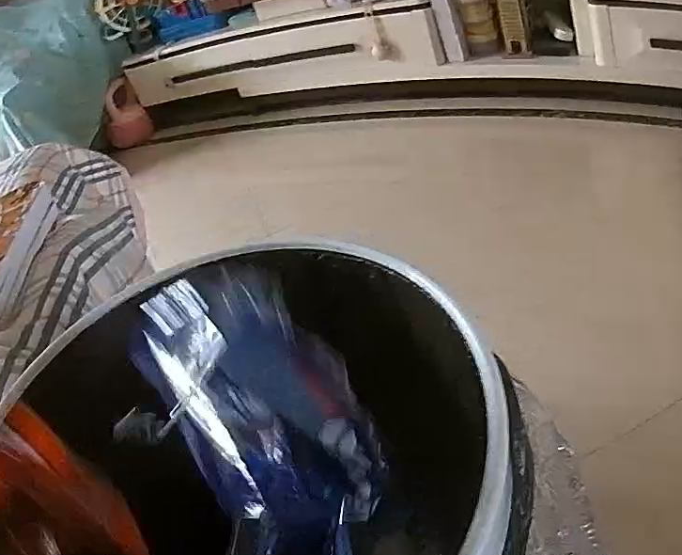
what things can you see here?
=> round black bin, shiny blue wrapper, something orange-red, plaid fabric, white drawers, pink object, light teal plastic bag
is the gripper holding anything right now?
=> it's hard to tell, since no gripper fingers are clearly visible, but a shiny packet is blurred in the middle of the view.
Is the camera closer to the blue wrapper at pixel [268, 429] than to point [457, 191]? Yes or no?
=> Yes
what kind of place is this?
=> it's an indoor room with a shiny beige tiled floor and a low white cabinet along the far side.
